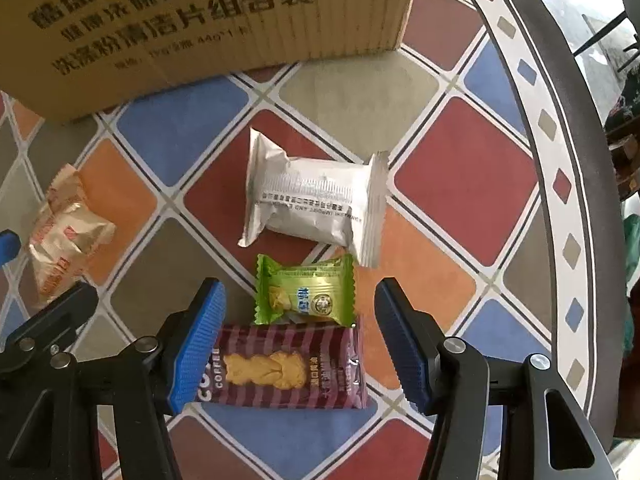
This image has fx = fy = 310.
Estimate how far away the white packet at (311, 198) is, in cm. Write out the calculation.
Physical span ≈ 5.8 cm
Edges: (246, 188), (384, 210)
Apparent span = sqrt((384 - 246)^2 + (210 - 188)^2) = 140 px
Distance = focal length * physical span / apparent span = 310 * 5.8 / 140 = 12.8 cm
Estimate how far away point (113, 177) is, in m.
0.164
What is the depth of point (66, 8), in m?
0.084
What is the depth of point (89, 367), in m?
0.060
